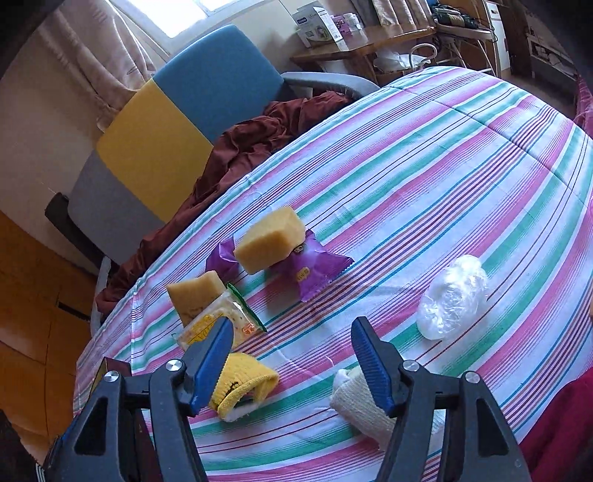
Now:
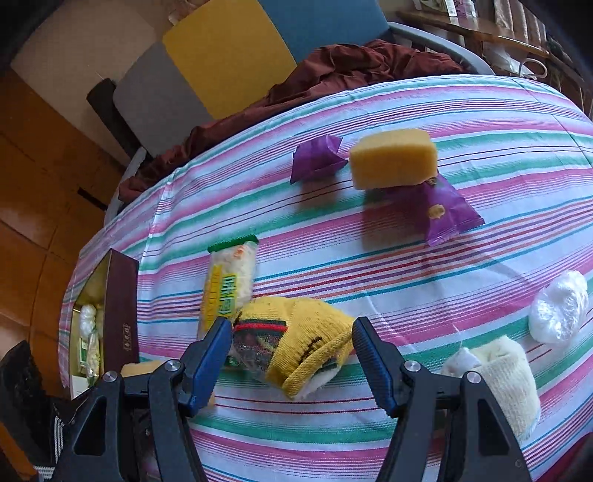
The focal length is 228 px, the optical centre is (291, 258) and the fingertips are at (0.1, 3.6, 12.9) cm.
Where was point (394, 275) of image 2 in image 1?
[293, 328]
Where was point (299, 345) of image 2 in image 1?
[225, 386]
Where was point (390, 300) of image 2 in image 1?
[294, 348]
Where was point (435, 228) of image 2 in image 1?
[305, 287]
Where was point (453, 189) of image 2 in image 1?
[319, 247]
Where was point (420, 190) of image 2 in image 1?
[290, 260]
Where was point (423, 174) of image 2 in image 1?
[286, 249]
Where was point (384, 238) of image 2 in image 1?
[279, 305]
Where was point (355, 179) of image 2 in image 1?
[246, 269]
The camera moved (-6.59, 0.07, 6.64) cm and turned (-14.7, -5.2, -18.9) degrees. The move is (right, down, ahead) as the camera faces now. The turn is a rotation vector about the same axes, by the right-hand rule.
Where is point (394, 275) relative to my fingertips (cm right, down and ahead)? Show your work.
In image 1: (293, 328)
Lens distortion: too large to triangulate
Depth ≈ 15.1 cm
Right of the camera ≈ 7.4 cm
Down from the camera ≈ 1.2 cm
From the fingertips = (right, down, depth) - fingertips = (7.4, 1.2, 15.1) - (0.1, 3.6, 12.9) = (7.3, -2.4, 2.2) cm
Between the fingers? no
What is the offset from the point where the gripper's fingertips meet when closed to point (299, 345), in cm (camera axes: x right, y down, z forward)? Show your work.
In image 1: (225, 386)
Lens distortion: too large to triangulate
Depth ≈ 12.1 cm
Right of the camera ≈ 0.4 cm
Down from the camera ≈ 4.9 cm
From the fingertips = (right, down, depth) - fingertips = (0.4, 4.9, 12.1) - (0.1, 3.6, 12.9) = (0.3, 1.3, -0.8) cm
Between the fingers? yes
